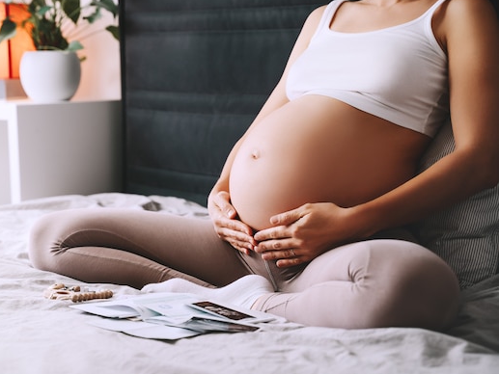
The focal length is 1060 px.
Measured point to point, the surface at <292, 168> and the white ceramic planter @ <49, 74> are 1.32 metres apart.
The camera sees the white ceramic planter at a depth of 3.12 metres.
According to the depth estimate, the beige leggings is 2.07 metres from the camera.
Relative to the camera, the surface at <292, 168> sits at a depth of 1.98 metres.
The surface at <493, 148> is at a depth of 1.92 metres.
